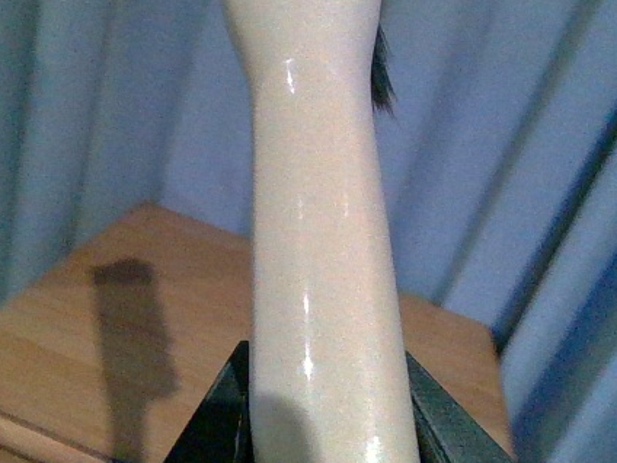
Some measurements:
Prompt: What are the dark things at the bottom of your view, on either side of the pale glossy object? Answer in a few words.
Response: Black gripper fingers

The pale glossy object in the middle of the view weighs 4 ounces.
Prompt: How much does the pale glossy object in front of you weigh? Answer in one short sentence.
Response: It weighs 4 ounces.

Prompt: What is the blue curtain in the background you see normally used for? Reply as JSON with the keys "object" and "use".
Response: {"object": "blue curtain", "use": "blocking light and giving privacy"}

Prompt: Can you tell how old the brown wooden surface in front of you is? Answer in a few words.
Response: Can't tell from the photo.

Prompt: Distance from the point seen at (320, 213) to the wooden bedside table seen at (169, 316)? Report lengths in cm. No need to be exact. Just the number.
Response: 52

